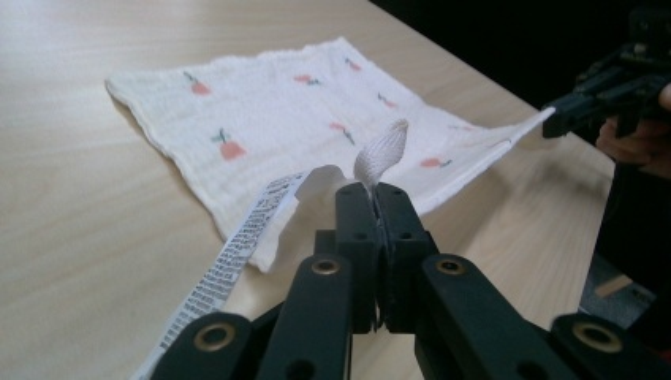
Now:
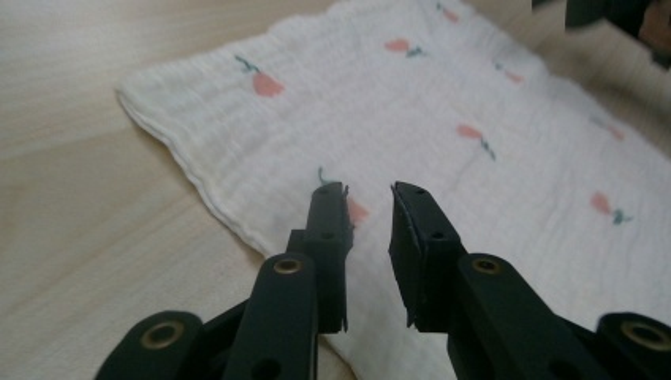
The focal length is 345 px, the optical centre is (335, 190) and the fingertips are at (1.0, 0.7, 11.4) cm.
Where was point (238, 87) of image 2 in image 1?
[181, 87]
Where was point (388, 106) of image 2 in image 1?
[283, 108]
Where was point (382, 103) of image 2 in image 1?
[278, 106]
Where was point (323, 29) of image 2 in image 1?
[249, 64]
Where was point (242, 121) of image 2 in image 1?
[179, 102]
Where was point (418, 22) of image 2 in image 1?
[325, 68]
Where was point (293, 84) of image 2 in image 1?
[219, 90]
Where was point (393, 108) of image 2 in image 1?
[286, 109]
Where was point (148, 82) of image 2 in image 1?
[124, 78]
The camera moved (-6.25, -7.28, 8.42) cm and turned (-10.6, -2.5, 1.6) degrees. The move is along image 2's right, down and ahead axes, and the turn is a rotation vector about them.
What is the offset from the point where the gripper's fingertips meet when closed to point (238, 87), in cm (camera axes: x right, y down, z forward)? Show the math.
In image 1: (181, 87)
Lens distortion: small
With the camera's turn undone = (181, 87) rotated by (10.6, 2.5, -1.6) degrees = (184, 20)
Shift in y = 20 - 87 = -67 px
Pixels from centre = 20 - 190 = -170 px
Depth = (focal length × move down - pixels from centre × move ahead) / shift = (345 × (-7.28) - (-170) × 8.42) / (-67) = (-2511.6 - (-1431.4)) / (-67) = -1080.2 / (-67) = 16.1 cm
Right of the camera = (x - centre x) × depth / focal length = (238 - 335) × 16.1 / 345 = -4.5 cm
Down from the camera = (y - centre y) × depth / focal length = (87 - 190) × 16.1 / 345 = -4.8 cm
Offset = (right, down, depth) - fingertips = (-4.5, -4.8, 16.1) - (1.0, 0.7, 11.4) = (-5.5, -5.5, 4.7) cm
Between the fingers? no
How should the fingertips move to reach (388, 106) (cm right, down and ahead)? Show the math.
In image 1: (283, 108)
Lens distortion: small
With the camera's turn undone = (283, 108) rotated by (10.6, 2.5, -1.6) degrees = (292, 39)
Shift in x = 292 - 388 = -96 px
Pixels from centre = 292 - 335 = -43 px
Depth = (focal length × move right - pixels from centre × move ahead) / shift = (345 × (-6.25) - (-43) × 8.42) / (-96) = (-2156.25 - (-362.06)) / (-96) = -1794.19 / (-96) = 18.7 cm
Right of the camera = (x - centre x) × depth / focal length = (388 - 335) × 18.7 / 345 = 2.9 cm
Down from the camera = (y - centre y) × depth / focal length = (106 - 190) × 18.7 / 345 = -4.6 cm
Offset = (right, down, depth) - fingertips = (2.9, -4.6, 18.7) - (1.0, 0.7, 11.4) = (1.9, -5.3, 7.3) cm
Between the fingers? no
